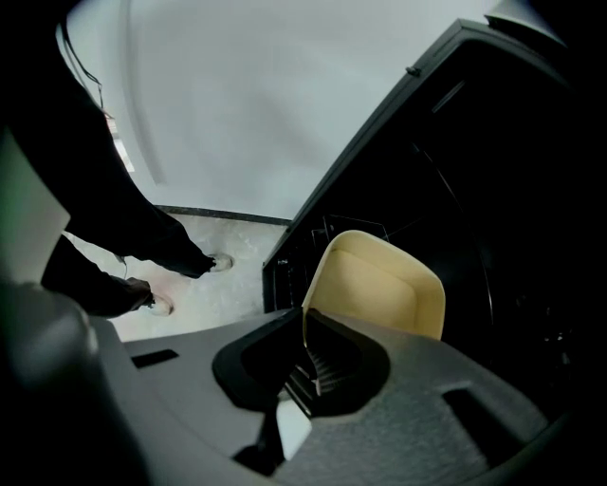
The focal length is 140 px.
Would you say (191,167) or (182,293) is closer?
(191,167)

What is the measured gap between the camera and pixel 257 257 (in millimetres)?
841

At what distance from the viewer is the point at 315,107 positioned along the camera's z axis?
0.359 m

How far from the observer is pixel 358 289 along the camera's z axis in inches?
5.55

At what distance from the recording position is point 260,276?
799 millimetres

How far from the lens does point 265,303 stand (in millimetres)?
725

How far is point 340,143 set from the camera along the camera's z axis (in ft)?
1.582

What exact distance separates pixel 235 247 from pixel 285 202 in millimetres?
404

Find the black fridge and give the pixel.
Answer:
(493,190)

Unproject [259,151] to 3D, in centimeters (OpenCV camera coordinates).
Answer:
(-17.7, -34.7, 49.7)

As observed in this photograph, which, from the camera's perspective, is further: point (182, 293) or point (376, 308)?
point (182, 293)

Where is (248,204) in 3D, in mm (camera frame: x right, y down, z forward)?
(-325, -207, 796)

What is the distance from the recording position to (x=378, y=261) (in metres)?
0.148

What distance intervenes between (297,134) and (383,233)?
45.6 centimetres

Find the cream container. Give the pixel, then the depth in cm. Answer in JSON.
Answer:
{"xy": [379, 286], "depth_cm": 14.7}

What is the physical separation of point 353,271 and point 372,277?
0.083 ft

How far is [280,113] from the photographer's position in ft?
1.217

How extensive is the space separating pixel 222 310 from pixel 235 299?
3.68 inches

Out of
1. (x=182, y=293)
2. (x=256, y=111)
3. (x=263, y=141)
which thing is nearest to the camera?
(x=256, y=111)
